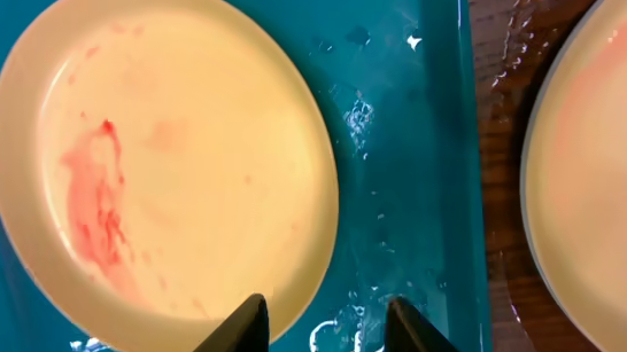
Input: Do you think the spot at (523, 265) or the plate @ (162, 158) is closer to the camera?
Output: the spot at (523, 265)
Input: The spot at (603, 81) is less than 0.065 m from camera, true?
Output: no
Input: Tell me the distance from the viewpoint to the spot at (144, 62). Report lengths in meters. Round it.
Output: roughly 0.18 m
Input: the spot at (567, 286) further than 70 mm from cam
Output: yes
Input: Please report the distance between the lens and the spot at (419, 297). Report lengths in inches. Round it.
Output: roughly 7 in
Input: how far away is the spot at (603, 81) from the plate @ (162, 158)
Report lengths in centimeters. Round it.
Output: roughly 19 cm
